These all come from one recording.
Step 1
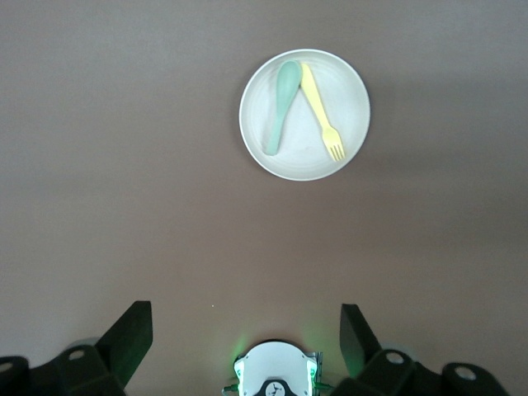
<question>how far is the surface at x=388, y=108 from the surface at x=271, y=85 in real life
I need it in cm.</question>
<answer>About 18.8cm.</answer>
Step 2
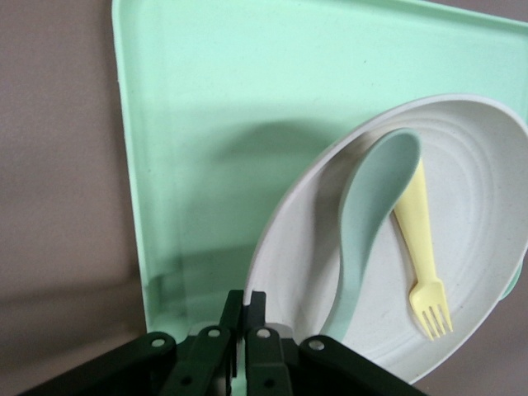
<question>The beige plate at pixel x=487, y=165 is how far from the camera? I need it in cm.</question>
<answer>About 17.0cm.</answer>
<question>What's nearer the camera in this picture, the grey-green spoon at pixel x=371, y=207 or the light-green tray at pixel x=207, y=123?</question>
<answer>The grey-green spoon.</answer>
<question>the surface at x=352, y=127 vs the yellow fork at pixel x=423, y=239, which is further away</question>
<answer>The surface at x=352, y=127.</answer>
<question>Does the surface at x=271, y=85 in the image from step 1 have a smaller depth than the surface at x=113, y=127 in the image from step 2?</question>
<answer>No.</answer>
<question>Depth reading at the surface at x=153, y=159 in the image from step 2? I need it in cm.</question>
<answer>About 17.0cm.</answer>
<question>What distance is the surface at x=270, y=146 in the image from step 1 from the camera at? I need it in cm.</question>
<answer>About 52.4cm.</answer>
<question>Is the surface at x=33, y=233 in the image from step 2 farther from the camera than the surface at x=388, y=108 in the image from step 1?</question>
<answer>No.</answer>
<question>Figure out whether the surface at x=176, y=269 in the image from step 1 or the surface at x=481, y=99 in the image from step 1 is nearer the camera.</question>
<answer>The surface at x=481, y=99 in the image from step 1.</answer>
